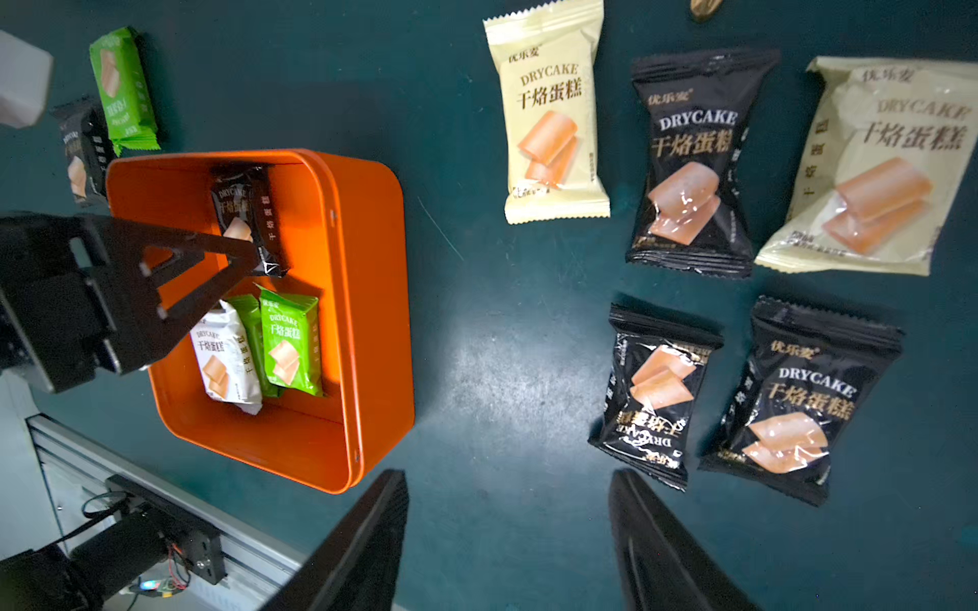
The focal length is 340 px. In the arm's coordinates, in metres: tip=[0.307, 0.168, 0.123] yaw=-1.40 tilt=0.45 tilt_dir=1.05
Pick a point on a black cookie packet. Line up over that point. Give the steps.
Black cookie packet: pixel (247, 217)
Where the gripper would land: (573, 357)
Gap right in the image ≈ -0.229 m
Gap up in the image ≈ 0.076 m
Image right, in the arm's axes = (cos(yaw), sin(yaw)) = (cos(-1.40), sin(-1.40)) = (0.170, -0.985)
Image up, in the arm's axes = (-sin(yaw), cos(yaw)) = (0.985, 0.170)
Move = gap right × image right + gap up × image up = -0.229 × (0.170, -0.985) + 0.076 × (0.985, 0.170) = (0.036, 0.238) m
New position = tip + move = (0.307, 0.168) + (0.036, 0.238) = (0.343, 0.406) m
Distance to move = √(0.036² + 0.238²) = 0.241 m
Lined up before moving (within 0.02 m)? 0.241 ≥ 0.02, so no
